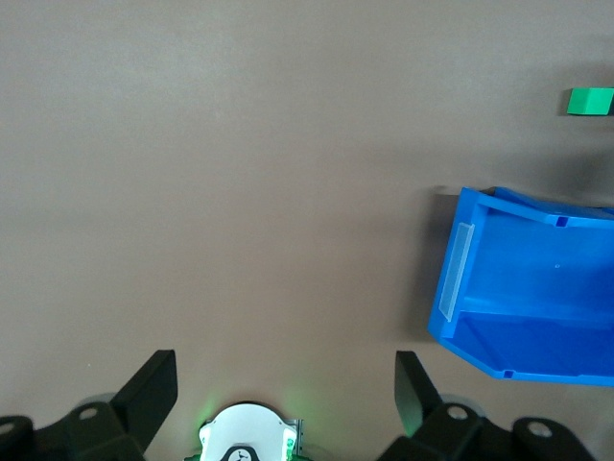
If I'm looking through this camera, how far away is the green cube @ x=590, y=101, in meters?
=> 0.493m or so.
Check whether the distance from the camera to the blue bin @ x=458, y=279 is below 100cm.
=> Yes
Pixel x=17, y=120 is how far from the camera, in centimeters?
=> 52.7cm from the camera.
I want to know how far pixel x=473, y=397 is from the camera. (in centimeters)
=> I'd estimate 70.0cm.
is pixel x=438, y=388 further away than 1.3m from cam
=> No
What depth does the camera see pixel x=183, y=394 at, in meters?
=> Looks like 0.691m.
